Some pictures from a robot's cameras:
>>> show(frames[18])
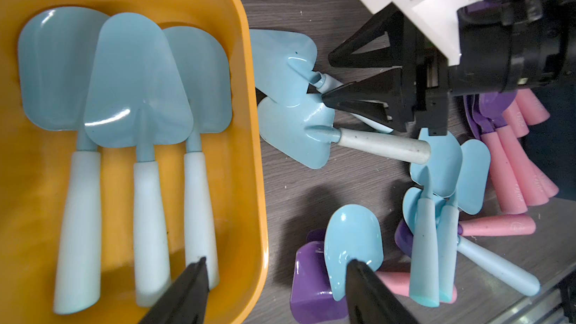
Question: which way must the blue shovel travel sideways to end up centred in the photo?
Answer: right

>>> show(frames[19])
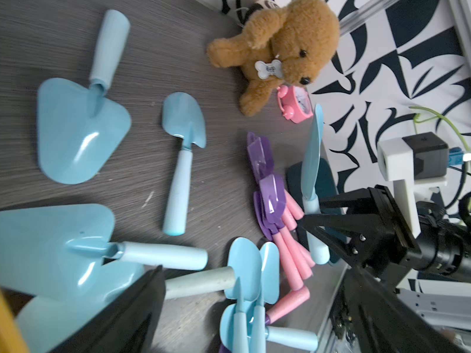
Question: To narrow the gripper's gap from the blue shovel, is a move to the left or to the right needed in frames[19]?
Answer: left

